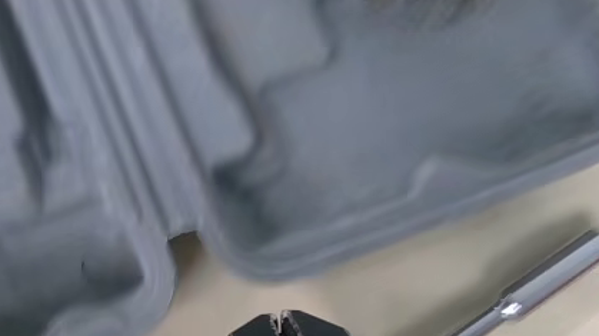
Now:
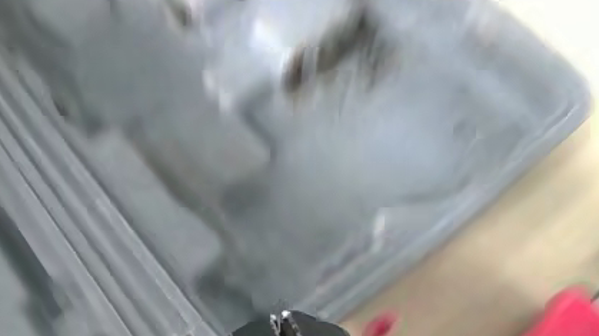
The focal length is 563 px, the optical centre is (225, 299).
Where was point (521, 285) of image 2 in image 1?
out of view
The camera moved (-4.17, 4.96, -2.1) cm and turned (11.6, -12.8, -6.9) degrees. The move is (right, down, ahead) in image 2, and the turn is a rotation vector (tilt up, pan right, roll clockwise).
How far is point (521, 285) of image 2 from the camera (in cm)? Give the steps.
Same point in image 1: out of view, so can't triangulate
Depth ≈ 14.9 cm
